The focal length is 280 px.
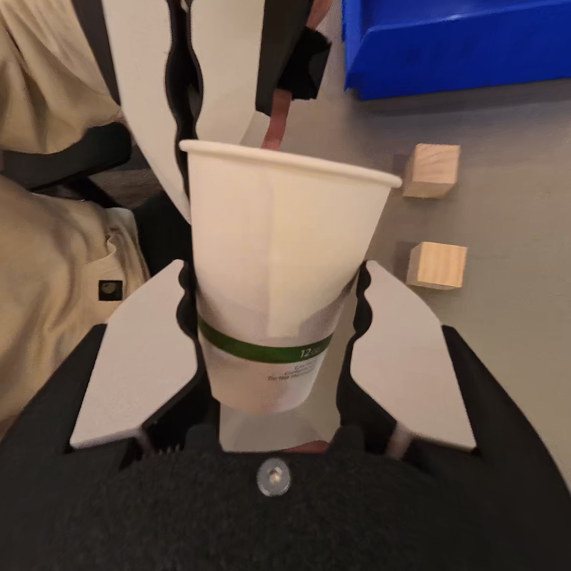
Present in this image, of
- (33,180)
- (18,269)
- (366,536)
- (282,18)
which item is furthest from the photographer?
(33,180)

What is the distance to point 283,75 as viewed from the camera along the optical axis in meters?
0.114

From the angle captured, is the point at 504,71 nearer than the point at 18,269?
Yes

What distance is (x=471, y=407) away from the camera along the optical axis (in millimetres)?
67

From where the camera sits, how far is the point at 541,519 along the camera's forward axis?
5.0 cm

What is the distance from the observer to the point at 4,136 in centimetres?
32.8

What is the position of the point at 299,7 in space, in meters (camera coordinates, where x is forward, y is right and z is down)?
(0.091, 0.004, -0.091)

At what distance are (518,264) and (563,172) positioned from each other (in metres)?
0.106

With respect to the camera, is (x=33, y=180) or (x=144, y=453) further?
(x=33, y=180)

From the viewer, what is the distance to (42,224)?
1.256ft

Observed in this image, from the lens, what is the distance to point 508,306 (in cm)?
29.6

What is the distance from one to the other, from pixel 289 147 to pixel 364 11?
19.1cm

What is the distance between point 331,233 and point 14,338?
446mm

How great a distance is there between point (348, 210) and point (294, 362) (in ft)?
0.219

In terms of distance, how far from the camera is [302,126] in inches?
13.51

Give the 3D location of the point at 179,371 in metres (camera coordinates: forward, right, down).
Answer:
(0.072, -0.027, 0.022)

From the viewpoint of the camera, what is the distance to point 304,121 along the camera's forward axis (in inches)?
13.51

